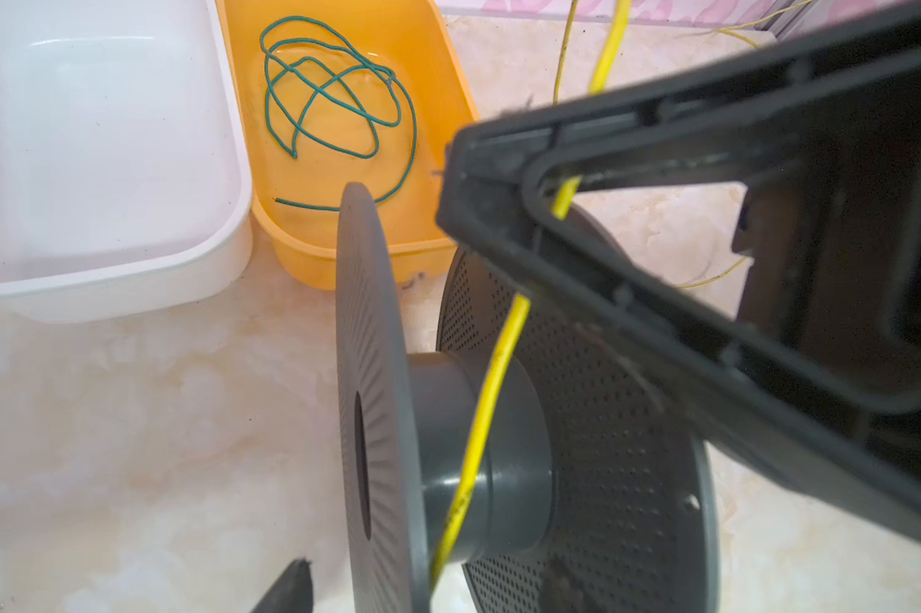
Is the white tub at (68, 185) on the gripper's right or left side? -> Left
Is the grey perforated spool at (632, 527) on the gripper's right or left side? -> Right
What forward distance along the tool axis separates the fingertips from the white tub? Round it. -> Around 24 cm
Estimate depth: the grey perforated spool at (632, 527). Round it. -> Around 11 cm
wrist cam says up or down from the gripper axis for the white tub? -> Up
